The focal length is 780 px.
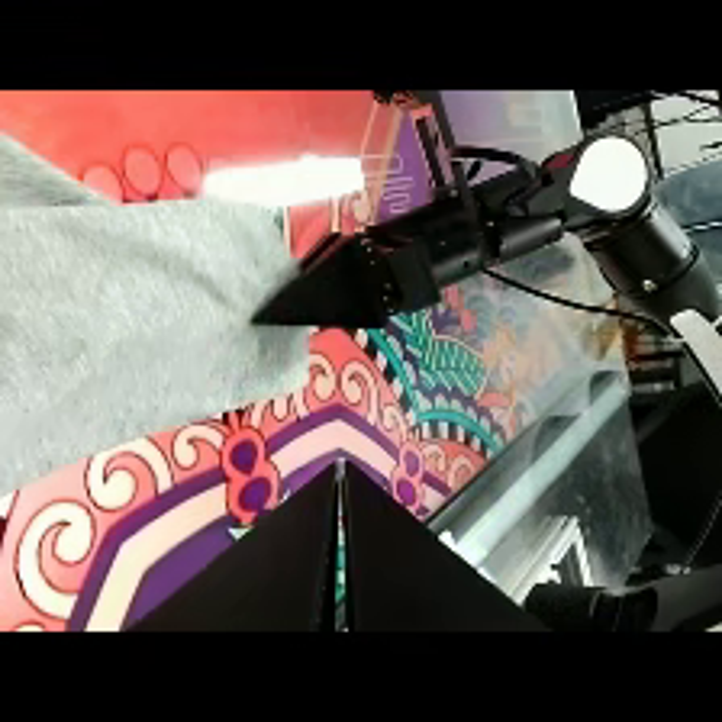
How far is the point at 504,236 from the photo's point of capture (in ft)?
1.708

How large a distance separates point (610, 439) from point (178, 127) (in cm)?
84.0

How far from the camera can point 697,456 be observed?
1.647m

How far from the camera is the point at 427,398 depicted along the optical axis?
73.4 centimetres

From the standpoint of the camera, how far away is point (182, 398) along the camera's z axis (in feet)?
1.607

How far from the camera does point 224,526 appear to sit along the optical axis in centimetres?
51.0

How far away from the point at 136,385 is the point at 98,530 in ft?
0.283

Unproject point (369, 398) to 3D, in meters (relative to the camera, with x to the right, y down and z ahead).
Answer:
(0.027, 0.021, 0.657)

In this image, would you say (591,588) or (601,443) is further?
(601,443)

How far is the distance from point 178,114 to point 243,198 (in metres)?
0.073

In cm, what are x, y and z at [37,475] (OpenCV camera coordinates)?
(-15.8, 5.3, 40.7)

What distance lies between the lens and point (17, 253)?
1.312 ft

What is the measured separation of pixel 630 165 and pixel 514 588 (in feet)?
1.551

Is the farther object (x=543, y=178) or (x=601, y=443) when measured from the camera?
(x=601, y=443)

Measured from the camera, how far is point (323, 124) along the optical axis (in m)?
0.640

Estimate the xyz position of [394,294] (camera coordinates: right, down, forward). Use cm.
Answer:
(3.8, -5.1, 50.4)

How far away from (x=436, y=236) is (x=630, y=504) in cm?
81.4

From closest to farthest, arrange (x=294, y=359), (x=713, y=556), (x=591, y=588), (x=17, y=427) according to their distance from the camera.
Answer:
(x=17, y=427) < (x=294, y=359) < (x=591, y=588) < (x=713, y=556)

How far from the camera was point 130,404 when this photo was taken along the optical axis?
18.00 inches

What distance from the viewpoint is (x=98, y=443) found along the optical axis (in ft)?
1.441

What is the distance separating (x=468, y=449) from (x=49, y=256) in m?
0.496

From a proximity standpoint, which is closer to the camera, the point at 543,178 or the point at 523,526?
the point at 543,178

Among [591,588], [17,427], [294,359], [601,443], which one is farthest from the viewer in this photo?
[601,443]
